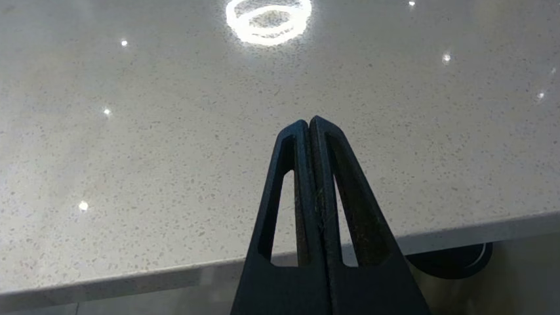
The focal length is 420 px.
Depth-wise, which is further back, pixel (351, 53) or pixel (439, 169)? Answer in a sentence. Of pixel (351, 53) and pixel (439, 169), the one with the larger depth is pixel (351, 53).
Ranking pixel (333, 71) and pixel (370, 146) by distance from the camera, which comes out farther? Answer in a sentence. Between pixel (370, 146) and pixel (333, 71), the one that lies farther from the camera is pixel (333, 71).
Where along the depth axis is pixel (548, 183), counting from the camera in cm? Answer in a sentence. Pixel (548, 183) sits 37cm from the camera.
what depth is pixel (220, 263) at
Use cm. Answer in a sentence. Relative to the camera, pixel (220, 263) sits at a depth of 35cm.
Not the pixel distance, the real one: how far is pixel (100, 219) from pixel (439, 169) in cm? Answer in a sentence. As the crow flies, pixel (100, 219) to pixel (439, 169) is 31cm.
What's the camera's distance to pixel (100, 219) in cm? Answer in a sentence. Relative to the camera, pixel (100, 219) sits at a depth of 39cm.
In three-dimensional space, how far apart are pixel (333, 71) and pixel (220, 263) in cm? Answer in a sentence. The real-world distance between pixel (333, 71) and pixel (220, 263) is approximately 26cm.
